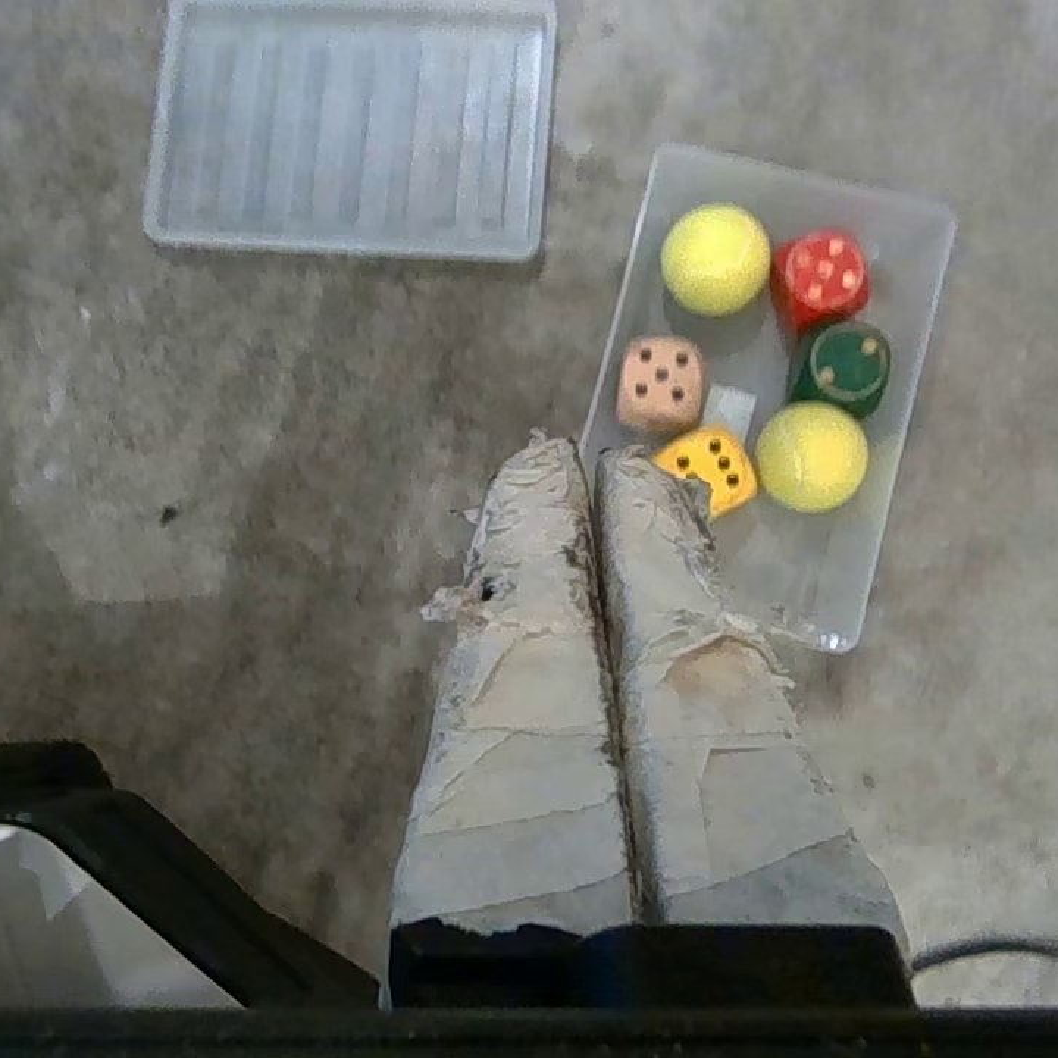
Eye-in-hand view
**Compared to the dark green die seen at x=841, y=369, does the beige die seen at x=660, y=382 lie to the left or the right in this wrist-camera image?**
Left.

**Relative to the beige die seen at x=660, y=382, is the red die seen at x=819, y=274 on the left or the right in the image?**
Right.

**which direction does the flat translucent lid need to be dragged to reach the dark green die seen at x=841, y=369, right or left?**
Right.

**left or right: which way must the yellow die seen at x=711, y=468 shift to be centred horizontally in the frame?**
Left.

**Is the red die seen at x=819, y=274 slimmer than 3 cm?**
No.

